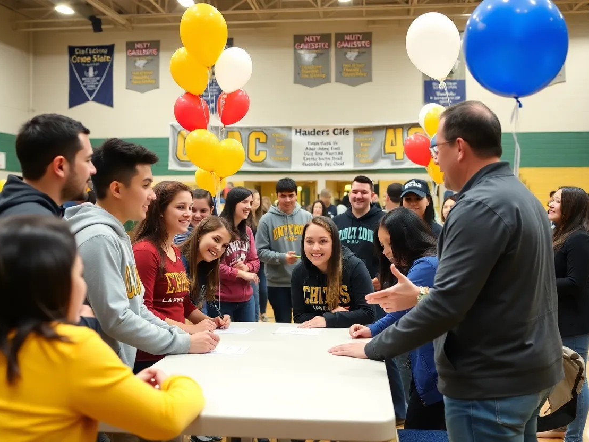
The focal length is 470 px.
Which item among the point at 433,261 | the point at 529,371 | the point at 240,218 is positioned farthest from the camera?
the point at 240,218

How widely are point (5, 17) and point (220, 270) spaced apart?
1081 centimetres

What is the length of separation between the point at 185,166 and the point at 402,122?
479cm

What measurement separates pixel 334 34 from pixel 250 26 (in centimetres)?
193

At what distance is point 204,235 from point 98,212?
1090 mm

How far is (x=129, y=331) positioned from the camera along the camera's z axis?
1523mm

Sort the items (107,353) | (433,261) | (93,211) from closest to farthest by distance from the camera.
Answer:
(107,353)
(93,211)
(433,261)

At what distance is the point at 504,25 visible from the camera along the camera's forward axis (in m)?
2.17

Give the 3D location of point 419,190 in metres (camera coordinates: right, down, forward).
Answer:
(0.97, -0.23, 3.62)

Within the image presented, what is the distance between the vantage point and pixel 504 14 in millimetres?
2168

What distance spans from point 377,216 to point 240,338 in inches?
87.0

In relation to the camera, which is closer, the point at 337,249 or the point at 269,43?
the point at 337,249

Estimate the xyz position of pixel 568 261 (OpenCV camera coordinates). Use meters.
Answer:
(1.49, 0.22, 2.53)

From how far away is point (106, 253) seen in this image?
4.93 feet

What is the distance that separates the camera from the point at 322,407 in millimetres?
1206

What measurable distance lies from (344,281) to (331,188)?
8412 millimetres

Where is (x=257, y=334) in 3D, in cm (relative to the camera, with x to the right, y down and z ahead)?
(-17, 51, 211)

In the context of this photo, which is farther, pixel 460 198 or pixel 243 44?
pixel 243 44

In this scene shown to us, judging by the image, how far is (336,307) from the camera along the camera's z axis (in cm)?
251

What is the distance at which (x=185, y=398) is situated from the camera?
3.62 feet

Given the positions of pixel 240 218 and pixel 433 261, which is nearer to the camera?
pixel 433 261

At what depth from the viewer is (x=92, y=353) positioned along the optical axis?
915mm

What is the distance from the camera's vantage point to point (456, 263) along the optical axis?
1.28 metres
